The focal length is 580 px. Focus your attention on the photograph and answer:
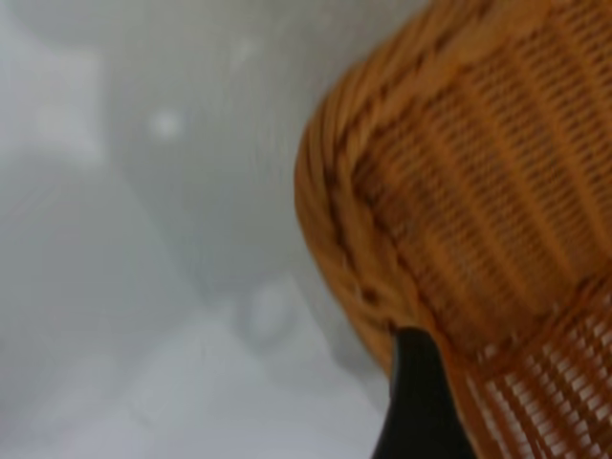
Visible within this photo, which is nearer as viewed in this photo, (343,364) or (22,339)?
(22,339)

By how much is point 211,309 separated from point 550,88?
0.17 metres

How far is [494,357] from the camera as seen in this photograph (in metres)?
0.28

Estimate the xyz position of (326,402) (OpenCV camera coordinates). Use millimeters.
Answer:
(6, 77, 272)

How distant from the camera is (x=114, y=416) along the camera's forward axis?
0.24 metres

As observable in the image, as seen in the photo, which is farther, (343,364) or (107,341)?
(343,364)

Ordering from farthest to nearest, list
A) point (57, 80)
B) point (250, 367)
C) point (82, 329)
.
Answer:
point (250, 367) → point (82, 329) → point (57, 80)

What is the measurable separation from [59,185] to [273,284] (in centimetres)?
9.2

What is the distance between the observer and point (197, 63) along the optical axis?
21.9 centimetres

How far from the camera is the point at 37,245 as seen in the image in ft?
0.72

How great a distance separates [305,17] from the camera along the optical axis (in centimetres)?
22.6

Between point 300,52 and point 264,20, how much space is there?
18mm

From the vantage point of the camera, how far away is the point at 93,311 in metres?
0.23

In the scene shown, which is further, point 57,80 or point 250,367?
point 250,367

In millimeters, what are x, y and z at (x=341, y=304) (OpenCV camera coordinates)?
(8, 18, 155)

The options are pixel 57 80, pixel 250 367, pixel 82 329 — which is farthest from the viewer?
pixel 250 367

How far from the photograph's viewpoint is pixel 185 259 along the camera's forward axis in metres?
0.24

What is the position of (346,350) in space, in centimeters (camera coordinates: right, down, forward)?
(1.6, 5.2, 26.8)

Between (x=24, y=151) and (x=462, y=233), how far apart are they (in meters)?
0.18

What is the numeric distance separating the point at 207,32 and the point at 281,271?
99 mm

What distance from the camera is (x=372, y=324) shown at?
0.512 feet

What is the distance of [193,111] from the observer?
223 millimetres

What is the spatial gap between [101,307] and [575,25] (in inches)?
9.04
